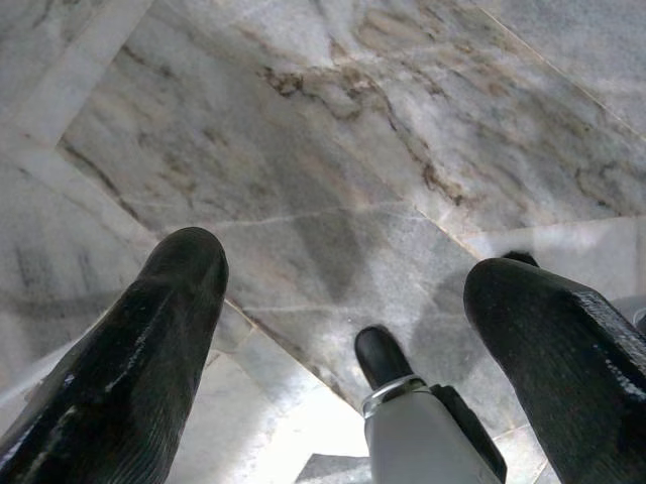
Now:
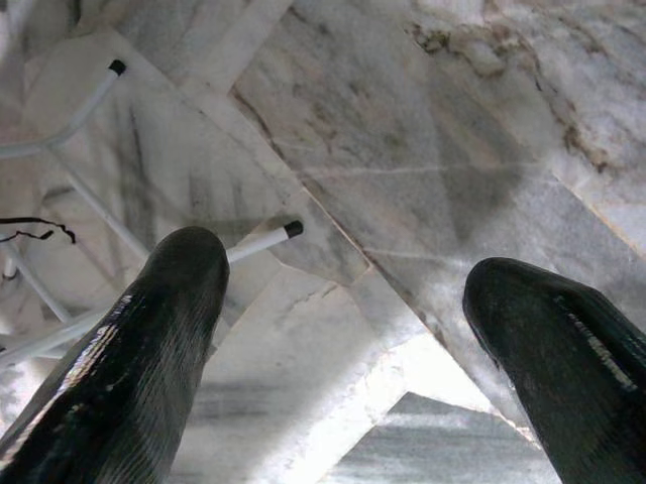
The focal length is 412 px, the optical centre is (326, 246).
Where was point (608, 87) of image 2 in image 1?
[452, 125]
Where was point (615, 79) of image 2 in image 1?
[456, 118]
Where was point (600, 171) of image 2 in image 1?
[457, 204]
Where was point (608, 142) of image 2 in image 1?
[460, 176]
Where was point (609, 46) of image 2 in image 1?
[446, 89]
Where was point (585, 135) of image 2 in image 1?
[441, 171]
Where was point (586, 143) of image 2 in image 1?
[443, 178]
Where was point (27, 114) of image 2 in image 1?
out of view
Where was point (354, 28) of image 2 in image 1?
[202, 71]
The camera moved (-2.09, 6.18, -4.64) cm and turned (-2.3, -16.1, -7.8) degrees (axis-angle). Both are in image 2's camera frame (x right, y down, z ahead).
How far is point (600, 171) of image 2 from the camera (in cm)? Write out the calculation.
Match in image 1: (457, 204)
Lens distortion: small
Corrected for the turn = (457, 204) rotated by (2.3, 16.1, 7.8) degrees = (609, 209)
Disparity in y = 209 − 171 = 38 px
Pixels from centre = 209 − 246 = -37 px
Depth = (focal length × move down − pixels from centre × move ahead) ÷ disparity = (412 × 6.18 − (-37) × (-4.64)) ÷ 38 = (2546.16 − 171.68) ÷ 38 = 2374.48 ÷ 38 = 62.5 cm
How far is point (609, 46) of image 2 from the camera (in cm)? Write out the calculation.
Match in image 1: (446, 89)
Lens distortion: small
Corrected for the turn = (446, 89) rotated by (2.3, 16.1, 7.8) degrees = (617, 75)
Disparity in y = 75 − 46 = 29 px
Pixels from centre = 75 − 246 = -171 px
Depth = (focal length × move down − pixels from centre × move ahead) ÷ disparity = (412 × 6.18 − (-171) × (-4.64)) ÷ 29 = (2546.16 − 793.44) ÷ 29 = 1752.72 ÷ 29 = 60.4 cm
